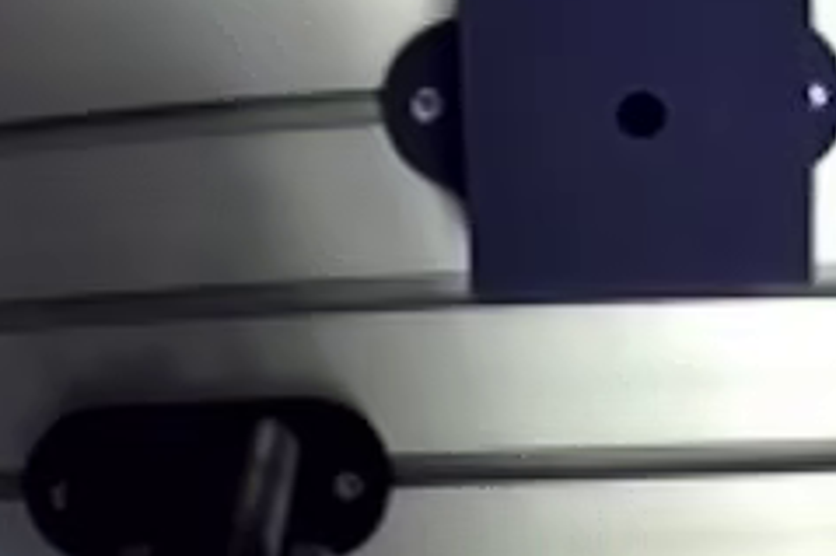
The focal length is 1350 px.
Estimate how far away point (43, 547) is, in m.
0.382
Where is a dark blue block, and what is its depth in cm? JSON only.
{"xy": [638, 40], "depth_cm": 26.5}
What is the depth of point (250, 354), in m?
0.363
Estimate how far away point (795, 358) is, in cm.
35.9
